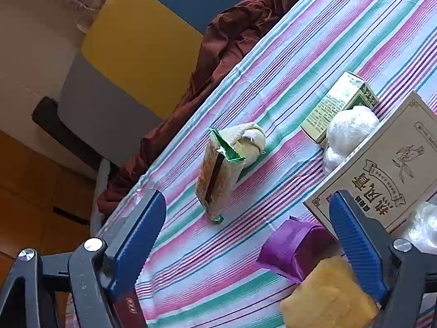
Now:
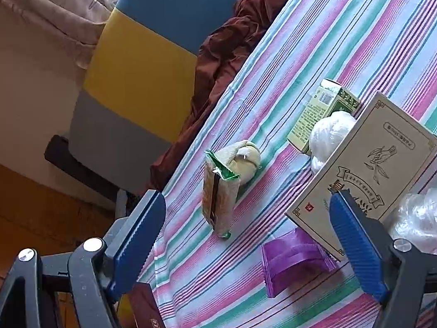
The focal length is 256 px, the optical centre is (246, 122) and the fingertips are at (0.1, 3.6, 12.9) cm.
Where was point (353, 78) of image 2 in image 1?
[372, 75]
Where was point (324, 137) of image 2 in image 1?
[344, 129]
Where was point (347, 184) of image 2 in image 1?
[372, 179]
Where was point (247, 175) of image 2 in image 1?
[250, 159]
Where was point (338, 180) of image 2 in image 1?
[364, 173]
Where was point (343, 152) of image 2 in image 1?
[372, 146]
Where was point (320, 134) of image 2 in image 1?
[341, 126]
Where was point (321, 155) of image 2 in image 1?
[337, 147]
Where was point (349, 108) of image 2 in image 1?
[368, 104]
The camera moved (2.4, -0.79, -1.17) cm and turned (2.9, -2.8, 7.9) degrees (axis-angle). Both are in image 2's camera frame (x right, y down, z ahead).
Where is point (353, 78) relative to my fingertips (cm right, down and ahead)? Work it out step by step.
In image 1: (372, 75)
Lens distortion: too large to triangulate
Depth by eye ≈ 24.2 cm
Right of the camera ≈ 10.8 cm
Down from the camera ≈ -4.5 cm
From the fingertips = (right, down, depth) − fingertips = (10.8, -4.5, 24.2) − (0.1, 3.6, 12.9) = (10.7, -8.1, 11.3) cm
If I closed now, would that point be between the fingertips? no
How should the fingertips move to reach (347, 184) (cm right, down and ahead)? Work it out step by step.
In image 1: (372, 179)
Lens distortion: too large to triangulate
Depth by eye ≈ 13.8 cm
Right of the camera ≈ 5.9 cm
Down from the camera ≈ 3.6 cm
From the fingertips = (right, down, depth) − fingertips = (5.9, 3.6, 13.8) − (0.1, 3.6, 12.9) = (5.8, 0.0, 0.9) cm
If I closed now, would that point be between the fingertips? no
